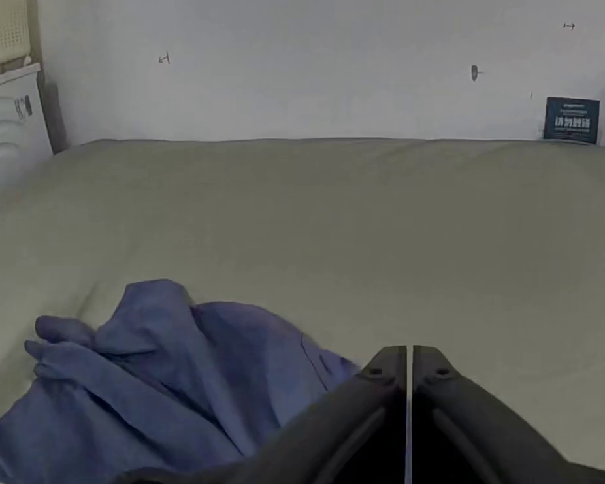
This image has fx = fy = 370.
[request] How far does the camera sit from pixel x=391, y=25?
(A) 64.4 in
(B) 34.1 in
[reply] (B)
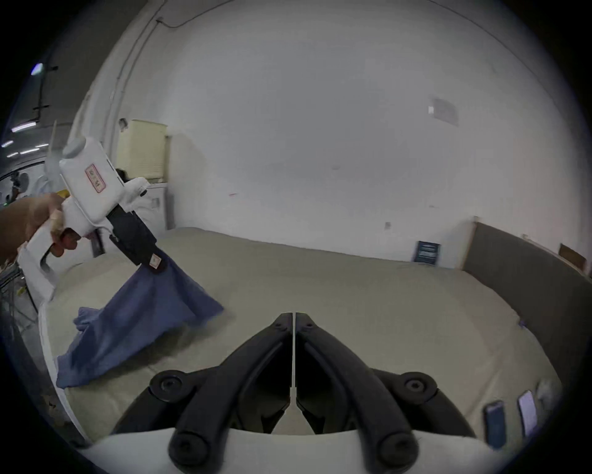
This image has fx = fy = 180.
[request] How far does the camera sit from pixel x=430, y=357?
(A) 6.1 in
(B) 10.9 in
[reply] (B)
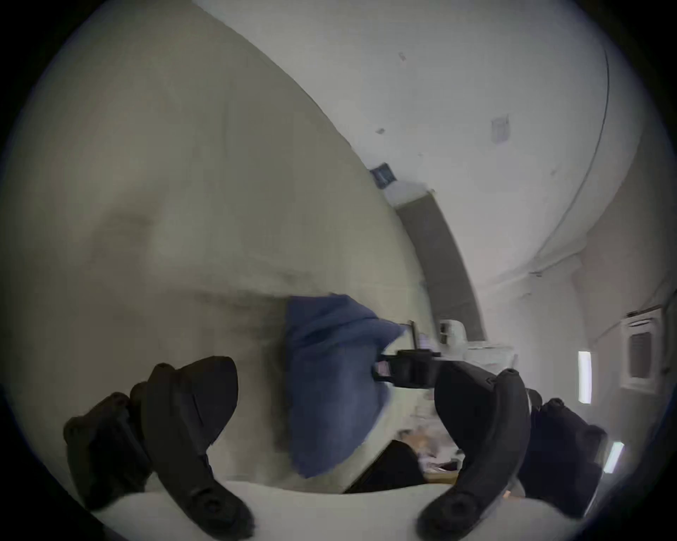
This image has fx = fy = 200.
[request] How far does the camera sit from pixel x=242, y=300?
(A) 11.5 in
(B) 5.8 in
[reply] (B)
